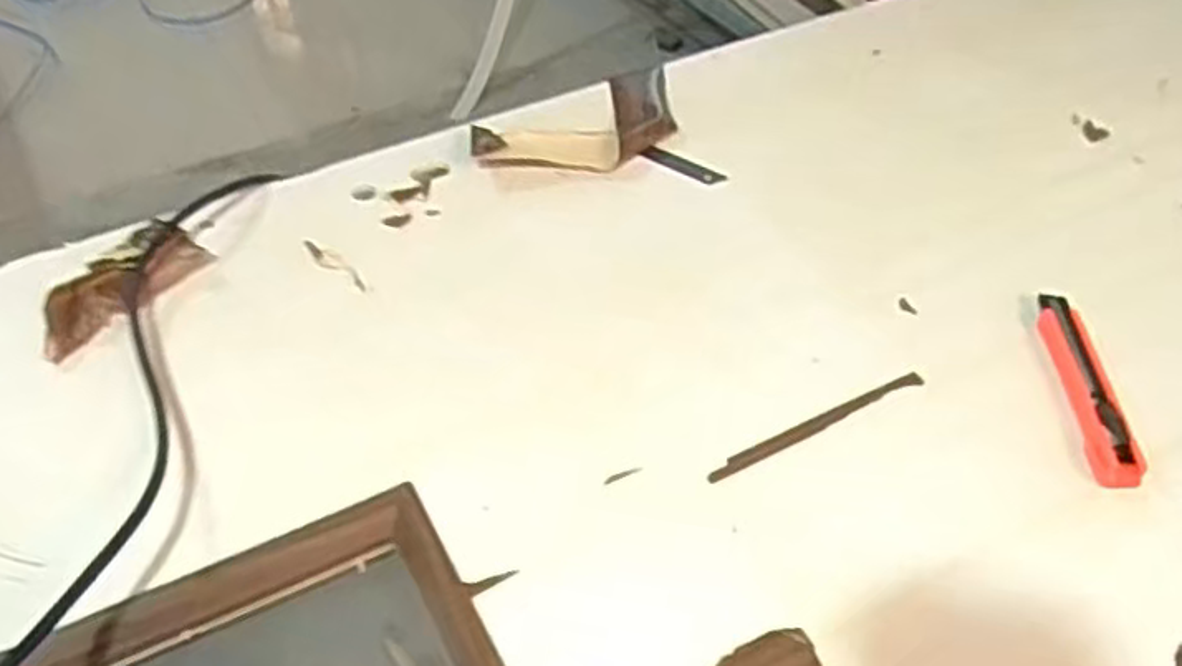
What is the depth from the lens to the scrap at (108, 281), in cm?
72.7
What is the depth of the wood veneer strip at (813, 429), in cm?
66.3
